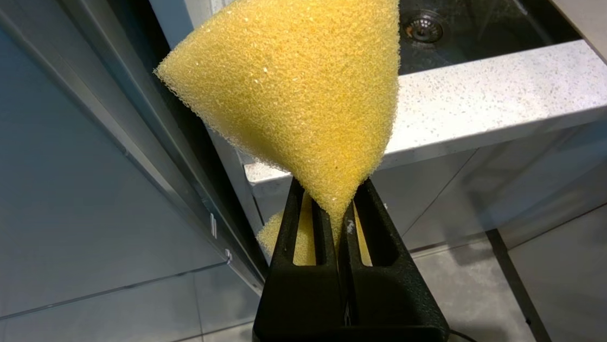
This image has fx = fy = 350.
distance camera the spot at <477, 222>
In millimeters, please. A rough figure will do. Digits only.
818
Which of these two is further from the camera: the spot at <424, 174>, the spot at <250, 203>?
spot at <424, 174>
I'd like the distance from the camera to the spot at <410, 84>. In millimeters, please. A rough figure will do. Digits only.
426
Work out how far the spot at <458, 264> is from the spot at <424, 174>. In millimeters, please. A rough figure will do. Digits only.
652
